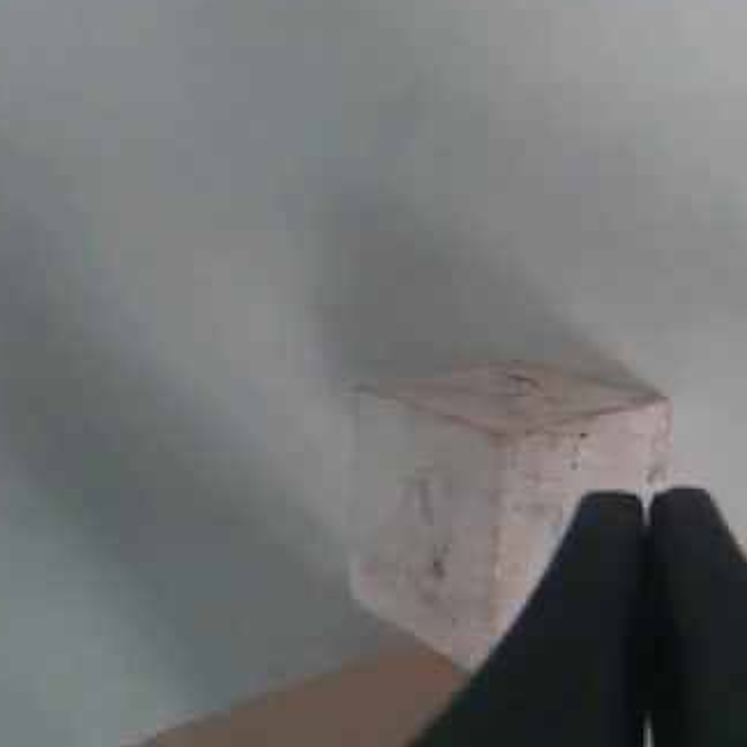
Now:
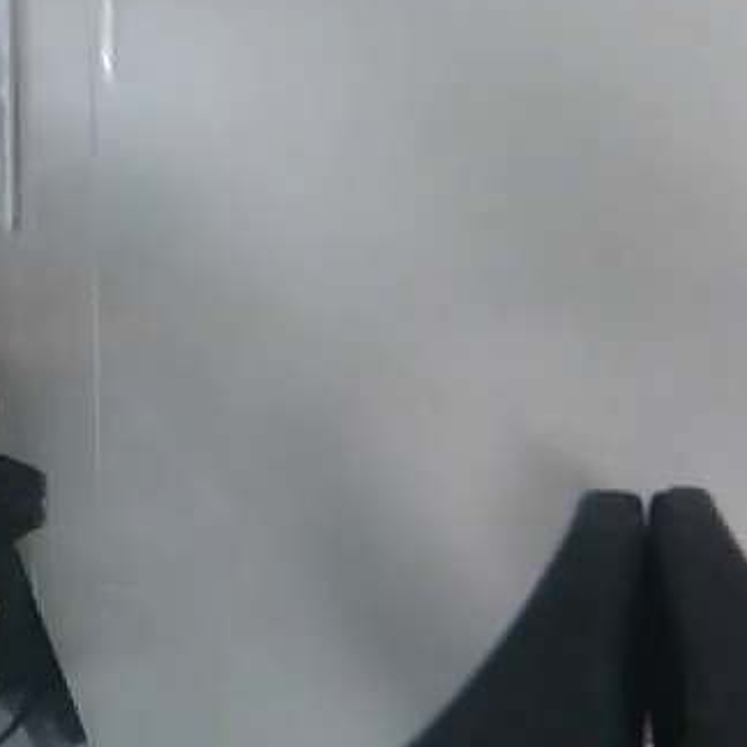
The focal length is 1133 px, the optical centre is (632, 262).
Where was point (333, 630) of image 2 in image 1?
[21, 492]
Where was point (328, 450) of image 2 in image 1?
[20, 294]
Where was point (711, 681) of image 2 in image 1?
on the gripper
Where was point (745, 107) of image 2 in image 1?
out of view
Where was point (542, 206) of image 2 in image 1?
[283, 13]
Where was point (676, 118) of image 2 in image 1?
out of view
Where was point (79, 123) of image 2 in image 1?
out of view
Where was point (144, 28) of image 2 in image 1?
out of view
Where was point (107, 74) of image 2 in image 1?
out of view
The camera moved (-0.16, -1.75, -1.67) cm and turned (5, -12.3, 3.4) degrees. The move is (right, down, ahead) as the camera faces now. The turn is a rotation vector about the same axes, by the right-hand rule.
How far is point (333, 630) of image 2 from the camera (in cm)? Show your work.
In image 1: (21, 492)
Lens distortion: too large to triangulate
Estimated depth ~ 47.2 cm
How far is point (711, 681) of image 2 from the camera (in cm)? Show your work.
In image 1: it moves with the camera, so can't triangulate
Estimated depth ~ 8.1 cm
